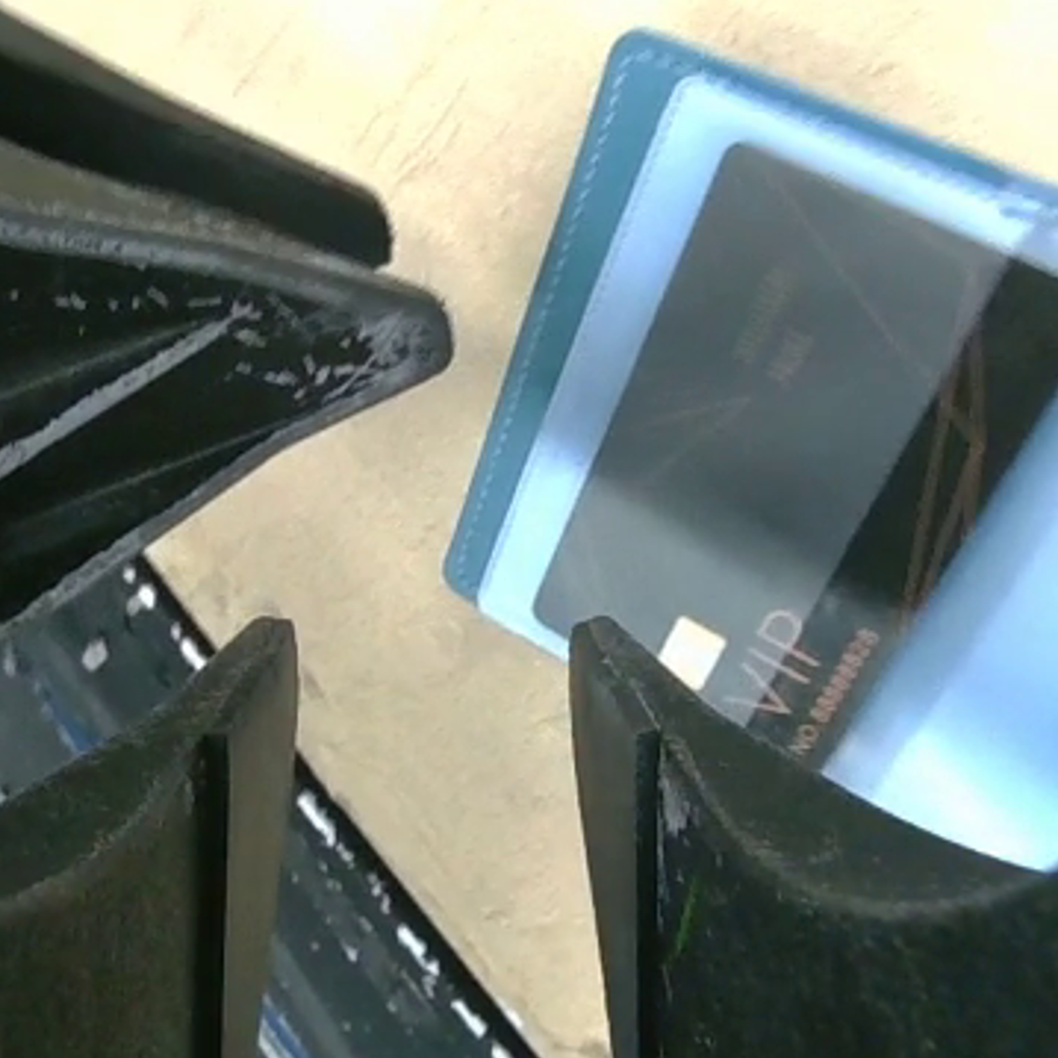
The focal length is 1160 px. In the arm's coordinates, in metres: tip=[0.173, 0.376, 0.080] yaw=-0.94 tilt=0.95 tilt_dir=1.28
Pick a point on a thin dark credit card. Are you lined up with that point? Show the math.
Thin dark credit card: at (850, 366)
Where the gripper would land if it went straight down: (635, 568)
Offset right in the image ~ 0.033 m
Offset up in the image ~ 0.034 m
Image right, in the arm's axes = (cos(yaw), sin(yaw)) = (cos(-0.94), sin(-0.94)) = (0.590, -0.808)
Image up, in the arm's axes = (-sin(yaw), cos(yaw)) = (0.808, 0.590)
Move = offset right * image right + offset up * image up = 0.033 * (0.590, -0.808) + 0.034 * (0.808, 0.590) = (0.047, -0.007) m
Target = tip + move = (0.173, 0.376) + (0.047, -0.007) = (0.220, 0.369) m
Distance to move = sqrt(0.047**2 + (-0.007)**2) = 0.048 m
Lined up (within 0.02 m)? 0.048 >= 0.02, so no
